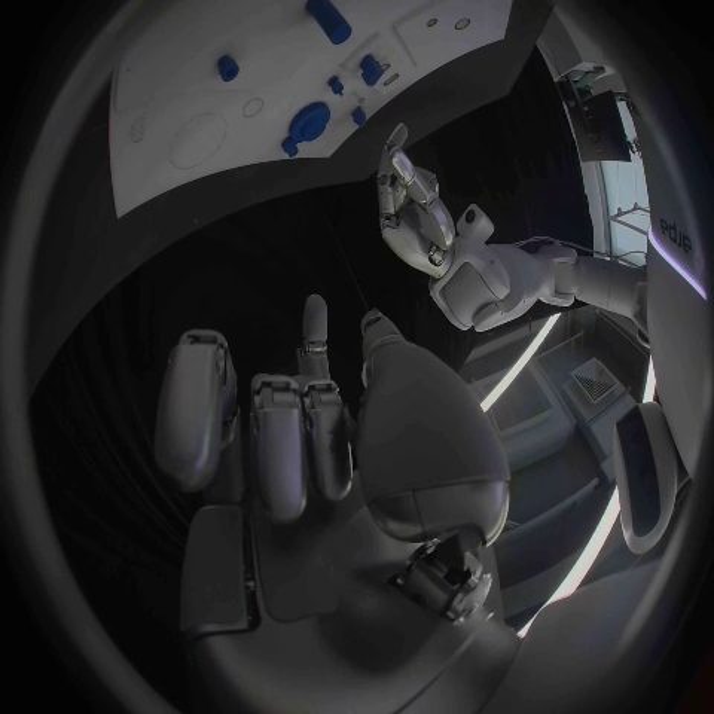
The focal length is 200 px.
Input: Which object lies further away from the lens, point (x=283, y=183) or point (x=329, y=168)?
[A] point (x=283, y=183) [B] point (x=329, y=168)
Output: B
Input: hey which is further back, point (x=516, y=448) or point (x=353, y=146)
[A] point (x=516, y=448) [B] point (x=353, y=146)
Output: A
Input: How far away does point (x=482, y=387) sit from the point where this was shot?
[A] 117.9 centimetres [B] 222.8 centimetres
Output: B
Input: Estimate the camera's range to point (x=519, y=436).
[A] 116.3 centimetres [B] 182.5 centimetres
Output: B
